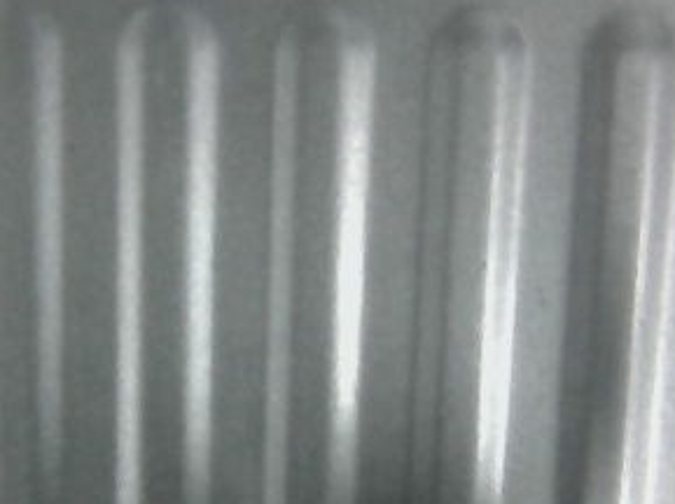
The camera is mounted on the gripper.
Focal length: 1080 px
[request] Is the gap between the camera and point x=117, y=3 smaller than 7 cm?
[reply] Nope.
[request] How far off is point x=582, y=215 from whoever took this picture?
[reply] Around 15.2 cm.
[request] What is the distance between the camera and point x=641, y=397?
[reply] Around 15.5 cm.
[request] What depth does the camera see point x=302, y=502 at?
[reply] Around 15.1 cm.
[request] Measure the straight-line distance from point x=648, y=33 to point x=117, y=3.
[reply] Around 7.2 cm.
